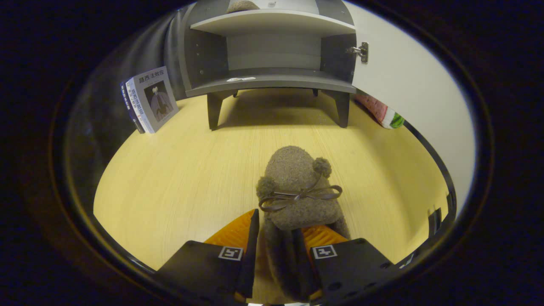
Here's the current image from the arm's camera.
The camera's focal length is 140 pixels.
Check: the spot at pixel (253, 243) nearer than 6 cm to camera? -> no
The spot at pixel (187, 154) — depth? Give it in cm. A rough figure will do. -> 25 cm
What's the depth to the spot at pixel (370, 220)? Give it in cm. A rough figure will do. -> 15 cm
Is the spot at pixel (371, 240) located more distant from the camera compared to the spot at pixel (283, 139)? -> no
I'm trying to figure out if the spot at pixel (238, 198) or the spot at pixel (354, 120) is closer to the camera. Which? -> the spot at pixel (238, 198)
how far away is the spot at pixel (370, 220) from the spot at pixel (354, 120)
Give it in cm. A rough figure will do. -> 33 cm
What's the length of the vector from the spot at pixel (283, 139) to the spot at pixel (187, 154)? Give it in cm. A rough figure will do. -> 21 cm
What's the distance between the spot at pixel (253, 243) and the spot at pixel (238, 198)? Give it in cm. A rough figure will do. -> 11 cm
